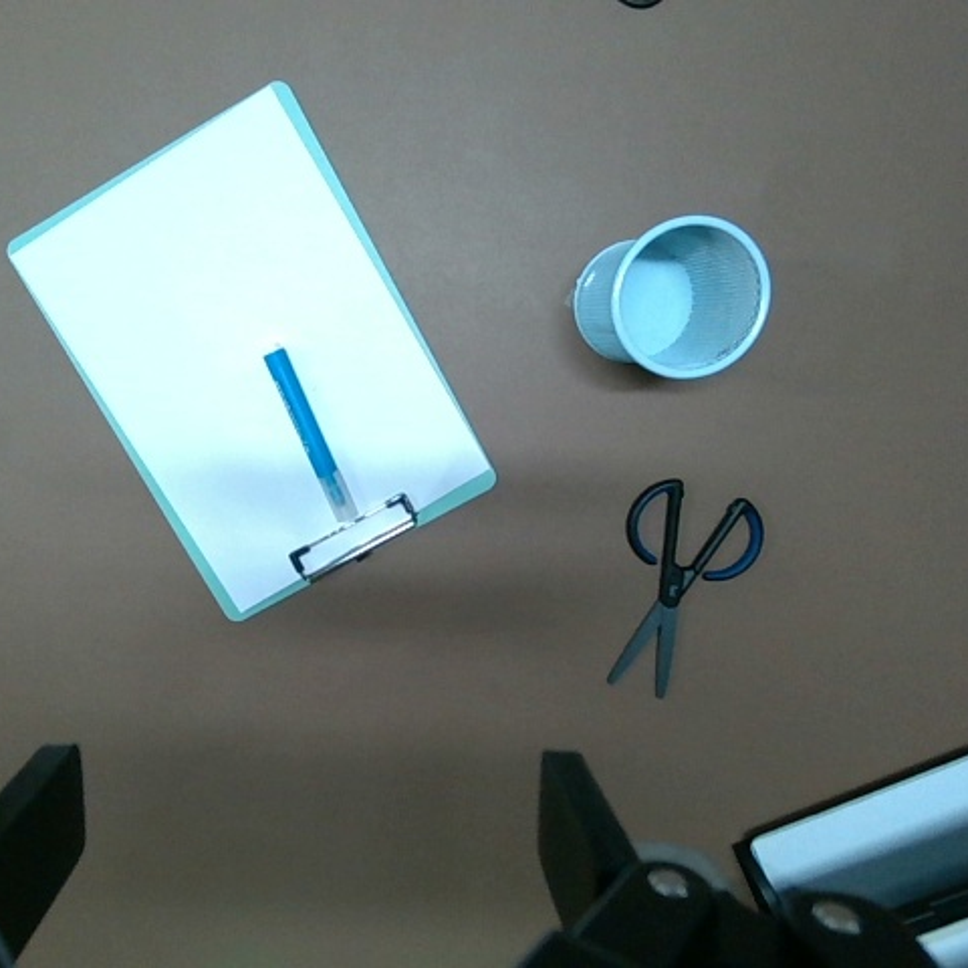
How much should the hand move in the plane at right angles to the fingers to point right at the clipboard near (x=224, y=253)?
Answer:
The move is 0.084 m to the left and 0.176 m up.
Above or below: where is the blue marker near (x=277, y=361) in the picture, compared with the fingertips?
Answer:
The blue marker near (x=277, y=361) appears above the fingertips in the picture.
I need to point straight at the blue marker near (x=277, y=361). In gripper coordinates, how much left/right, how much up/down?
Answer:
Aligning the claw with the blue marker near (x=277, y=361) in the end effector's frame takes 0.049 m to the left and 0.102 m up.
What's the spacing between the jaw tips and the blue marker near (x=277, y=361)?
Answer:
Close to 0.398 m.
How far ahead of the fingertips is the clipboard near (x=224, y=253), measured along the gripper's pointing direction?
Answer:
0.390 m from the fingertips.
